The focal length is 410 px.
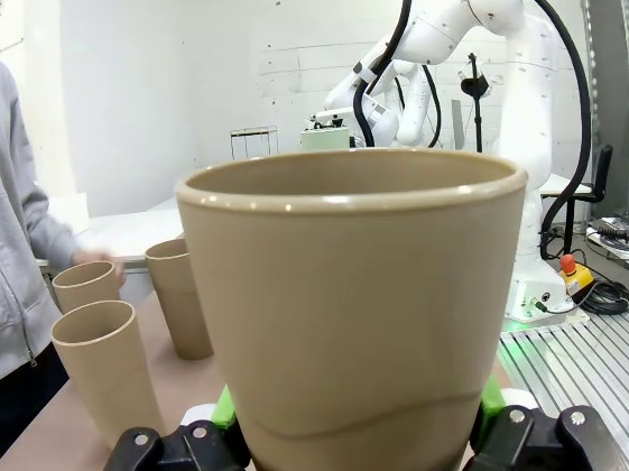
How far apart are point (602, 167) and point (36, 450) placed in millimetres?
2739

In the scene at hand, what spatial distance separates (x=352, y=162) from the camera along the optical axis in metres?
0.124

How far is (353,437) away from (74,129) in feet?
7.107

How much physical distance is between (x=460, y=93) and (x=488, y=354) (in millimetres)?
3306

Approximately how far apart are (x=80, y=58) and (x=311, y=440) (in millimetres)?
2321

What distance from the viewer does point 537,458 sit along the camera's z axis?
0.081m

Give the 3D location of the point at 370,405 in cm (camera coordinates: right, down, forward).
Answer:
(1.0, 3.1, 7.0)

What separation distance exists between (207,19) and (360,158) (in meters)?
3.771

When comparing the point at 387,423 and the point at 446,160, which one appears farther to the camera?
the point at 446,160

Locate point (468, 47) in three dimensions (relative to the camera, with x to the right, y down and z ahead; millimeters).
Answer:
(1341, -1653, 3140)

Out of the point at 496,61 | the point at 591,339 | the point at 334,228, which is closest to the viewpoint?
the point at 334,228

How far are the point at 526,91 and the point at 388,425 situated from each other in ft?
2.479

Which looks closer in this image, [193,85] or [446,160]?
[446,160]

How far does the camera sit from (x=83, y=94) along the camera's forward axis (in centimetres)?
183.1

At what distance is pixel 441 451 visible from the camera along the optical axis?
82mm

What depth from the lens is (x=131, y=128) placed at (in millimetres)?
2358

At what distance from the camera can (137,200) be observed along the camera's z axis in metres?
2.402

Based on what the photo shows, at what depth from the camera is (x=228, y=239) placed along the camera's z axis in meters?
0.065

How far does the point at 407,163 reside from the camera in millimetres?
118

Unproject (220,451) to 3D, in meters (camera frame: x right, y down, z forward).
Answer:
(-0.023, 0.052, 0.086)

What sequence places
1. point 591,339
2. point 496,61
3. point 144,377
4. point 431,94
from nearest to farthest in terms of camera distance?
1. point 144,377
2. point 591,339
3. point 431,94
4. point 496,61

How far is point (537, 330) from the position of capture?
2.537 ft

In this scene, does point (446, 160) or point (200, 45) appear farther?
point (200, 45)
